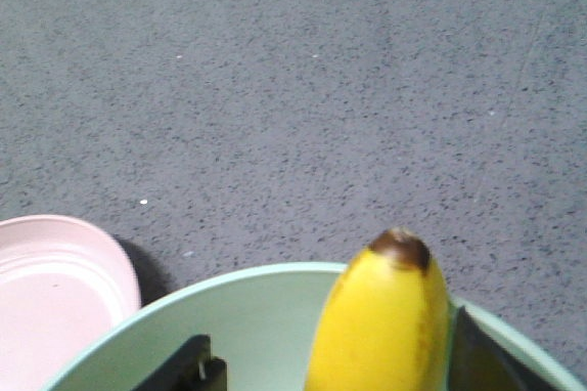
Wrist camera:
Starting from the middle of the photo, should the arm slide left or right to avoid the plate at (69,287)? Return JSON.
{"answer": "right"}

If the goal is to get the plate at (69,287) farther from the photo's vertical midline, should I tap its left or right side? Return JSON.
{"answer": "right"}

